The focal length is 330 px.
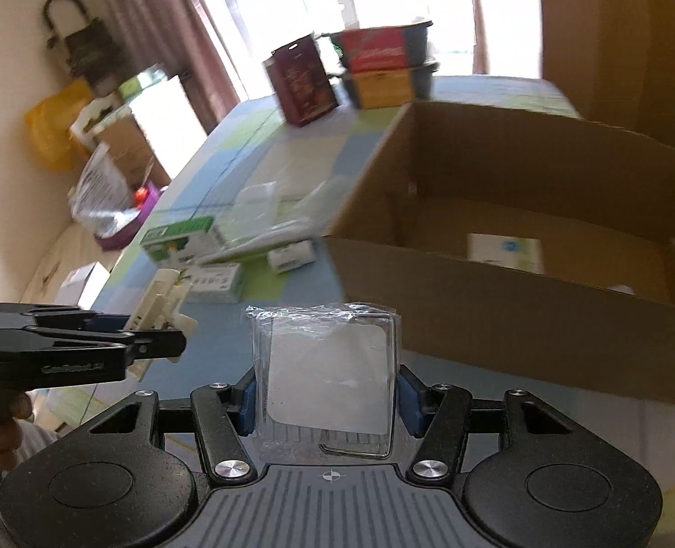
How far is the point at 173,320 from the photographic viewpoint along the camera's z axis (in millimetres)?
224

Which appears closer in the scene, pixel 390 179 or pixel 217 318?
pixel 390 179

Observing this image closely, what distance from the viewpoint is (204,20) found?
47.67 inches

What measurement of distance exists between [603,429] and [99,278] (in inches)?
37.77

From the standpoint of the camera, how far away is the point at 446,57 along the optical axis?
136.3 centimetres

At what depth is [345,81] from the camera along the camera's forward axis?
1.826ft

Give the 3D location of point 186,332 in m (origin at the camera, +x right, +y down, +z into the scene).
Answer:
(-0.109, 0.042, 0.227)

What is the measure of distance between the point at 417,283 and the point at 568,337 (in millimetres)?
111

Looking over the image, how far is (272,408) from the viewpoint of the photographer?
11.8 cm

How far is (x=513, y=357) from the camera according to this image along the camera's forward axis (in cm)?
22.5

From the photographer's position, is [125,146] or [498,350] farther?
[125,146]

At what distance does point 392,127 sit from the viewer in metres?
0.282

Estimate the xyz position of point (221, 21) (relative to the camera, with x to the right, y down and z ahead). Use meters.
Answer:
(-0.575, -1.294, 1.290)

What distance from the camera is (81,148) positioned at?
1.112m

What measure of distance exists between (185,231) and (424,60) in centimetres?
48.4

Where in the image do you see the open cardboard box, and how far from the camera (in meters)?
[512, 303], 0.183 meters

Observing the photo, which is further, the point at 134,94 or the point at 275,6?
the point at 275,6

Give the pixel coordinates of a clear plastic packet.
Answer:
[327, 374]

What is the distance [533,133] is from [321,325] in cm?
30.3
